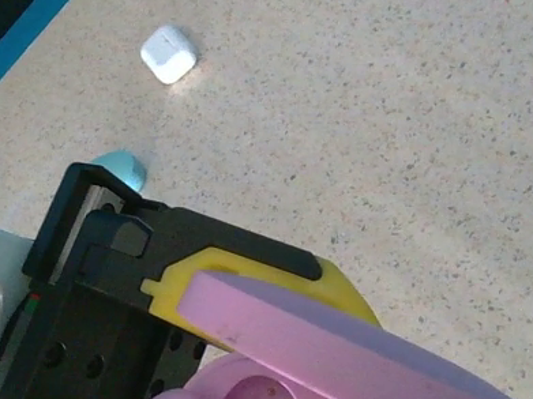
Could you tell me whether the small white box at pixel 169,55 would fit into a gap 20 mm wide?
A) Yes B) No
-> B) No
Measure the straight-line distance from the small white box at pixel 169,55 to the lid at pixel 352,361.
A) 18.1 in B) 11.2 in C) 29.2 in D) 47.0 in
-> A) 18.1 in
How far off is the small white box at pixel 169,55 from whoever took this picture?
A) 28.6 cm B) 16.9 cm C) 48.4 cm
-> C) 48.4 cm
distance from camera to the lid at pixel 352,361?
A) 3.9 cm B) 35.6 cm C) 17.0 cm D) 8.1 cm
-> D) 8.1 cm
